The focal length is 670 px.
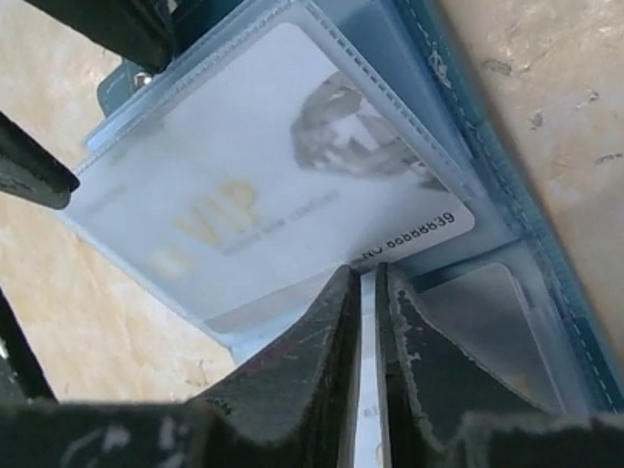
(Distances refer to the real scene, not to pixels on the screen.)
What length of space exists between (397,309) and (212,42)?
0.211ft

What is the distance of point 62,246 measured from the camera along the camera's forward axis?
23.6 centimetres

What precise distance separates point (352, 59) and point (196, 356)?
0.413ft

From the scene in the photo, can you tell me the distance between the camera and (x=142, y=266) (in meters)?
0.169

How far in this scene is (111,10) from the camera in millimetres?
137

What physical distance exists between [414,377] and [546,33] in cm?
7.0

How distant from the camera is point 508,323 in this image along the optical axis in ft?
0.436

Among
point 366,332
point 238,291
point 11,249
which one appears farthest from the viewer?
point 11,249

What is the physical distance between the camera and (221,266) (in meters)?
0.159

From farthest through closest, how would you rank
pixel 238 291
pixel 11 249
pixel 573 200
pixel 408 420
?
pixel 11 249
pixel 238 291
pixel 573 200
pixel 408 420

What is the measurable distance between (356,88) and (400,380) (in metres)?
0.052

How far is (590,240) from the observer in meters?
0.124

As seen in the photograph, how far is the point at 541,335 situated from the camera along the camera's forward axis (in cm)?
13.0

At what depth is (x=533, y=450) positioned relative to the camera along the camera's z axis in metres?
0.032

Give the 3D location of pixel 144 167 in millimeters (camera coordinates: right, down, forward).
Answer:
(-35, -14, 146)

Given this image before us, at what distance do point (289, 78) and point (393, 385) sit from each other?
0.194 feet

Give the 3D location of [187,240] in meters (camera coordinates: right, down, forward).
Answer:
(-0.028, 0.001, 0.157)

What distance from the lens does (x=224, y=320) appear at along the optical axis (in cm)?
17.3

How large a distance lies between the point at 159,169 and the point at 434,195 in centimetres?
5.9

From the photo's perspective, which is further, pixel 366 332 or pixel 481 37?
pixel 481 37

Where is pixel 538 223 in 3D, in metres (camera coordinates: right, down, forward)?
(0.044, -0.002, 0.127)

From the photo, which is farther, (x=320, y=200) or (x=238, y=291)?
(x=238, y=291)
